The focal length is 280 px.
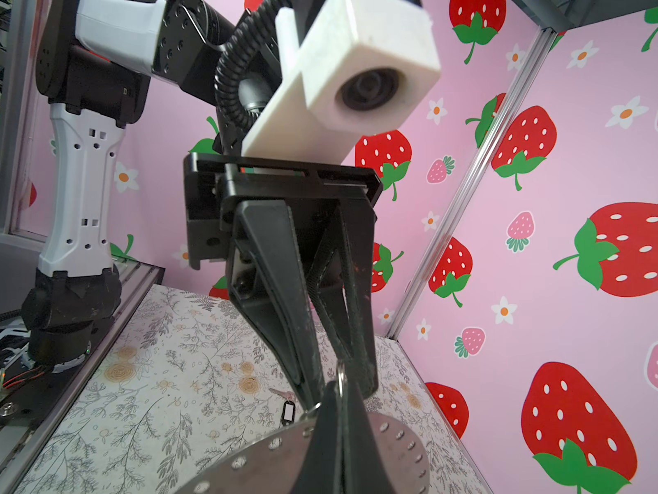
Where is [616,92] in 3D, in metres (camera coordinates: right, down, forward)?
(0.607, -0.306, 0.543)

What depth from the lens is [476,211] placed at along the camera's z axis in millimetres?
797

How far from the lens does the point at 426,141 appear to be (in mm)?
769

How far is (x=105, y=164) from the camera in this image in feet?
1.23

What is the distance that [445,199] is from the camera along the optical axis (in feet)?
2.77

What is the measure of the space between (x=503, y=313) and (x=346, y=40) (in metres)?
0.74

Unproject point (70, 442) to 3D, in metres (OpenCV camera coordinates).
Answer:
(-0.311, 0.220, 0.356)

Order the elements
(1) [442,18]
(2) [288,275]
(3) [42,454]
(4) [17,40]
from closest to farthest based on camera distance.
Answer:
(2) [288,275], (3) [42,454], (4) [17,40], (1) [442,18]

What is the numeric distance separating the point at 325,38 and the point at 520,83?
94.4 cm

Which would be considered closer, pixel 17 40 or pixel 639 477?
pixel 639 477

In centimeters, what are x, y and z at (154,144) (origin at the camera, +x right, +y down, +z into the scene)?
(-38.8, -21.6, 63.7)

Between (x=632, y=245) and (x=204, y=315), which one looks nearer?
(x=632, y=245)

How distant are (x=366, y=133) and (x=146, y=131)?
70.1cm

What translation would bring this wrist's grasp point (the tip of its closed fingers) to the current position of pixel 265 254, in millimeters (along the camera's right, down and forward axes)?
(-29, -46, 15)

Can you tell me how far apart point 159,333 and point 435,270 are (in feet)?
2.46

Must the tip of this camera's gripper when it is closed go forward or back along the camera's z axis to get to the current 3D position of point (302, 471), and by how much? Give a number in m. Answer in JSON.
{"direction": "back", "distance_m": 0.034}

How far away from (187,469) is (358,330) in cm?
40.4

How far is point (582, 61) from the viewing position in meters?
0.62

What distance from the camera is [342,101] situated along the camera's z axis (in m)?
0.08

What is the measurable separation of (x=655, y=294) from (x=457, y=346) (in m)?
0.40

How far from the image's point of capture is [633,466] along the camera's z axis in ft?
1.31

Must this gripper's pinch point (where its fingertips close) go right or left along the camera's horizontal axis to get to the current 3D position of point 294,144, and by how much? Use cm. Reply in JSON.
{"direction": "left", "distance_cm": 1.9}

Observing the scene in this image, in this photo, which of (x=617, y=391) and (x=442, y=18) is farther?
(x=442, y=18)

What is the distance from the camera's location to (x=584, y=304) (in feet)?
1.66

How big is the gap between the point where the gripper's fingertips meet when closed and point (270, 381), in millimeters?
516

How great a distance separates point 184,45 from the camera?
0.627 ft

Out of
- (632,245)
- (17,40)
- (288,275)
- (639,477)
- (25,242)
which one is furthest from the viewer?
(25,242)
